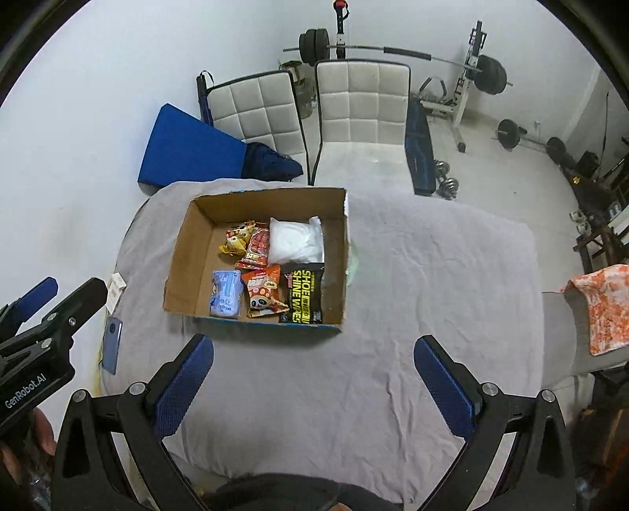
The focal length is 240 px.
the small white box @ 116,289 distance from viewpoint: 0.496 meters
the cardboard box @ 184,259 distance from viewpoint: 0.458 meters
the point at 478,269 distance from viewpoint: 0.448 meters
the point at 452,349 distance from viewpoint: 0.400 meters
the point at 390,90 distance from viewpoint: 0.773 meters
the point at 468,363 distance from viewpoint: 0.384 meters
